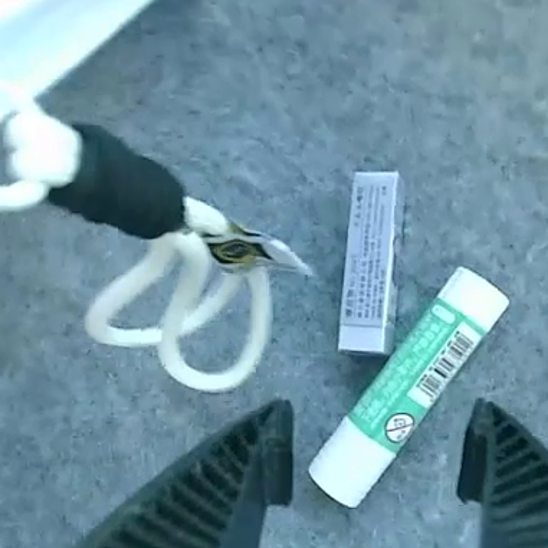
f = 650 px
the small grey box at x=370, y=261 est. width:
1.6 centimeters
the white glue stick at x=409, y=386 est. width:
1.9 centimeters
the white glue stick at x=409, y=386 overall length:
8.4 centimeters
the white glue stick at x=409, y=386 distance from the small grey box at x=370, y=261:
4.3 centimeters
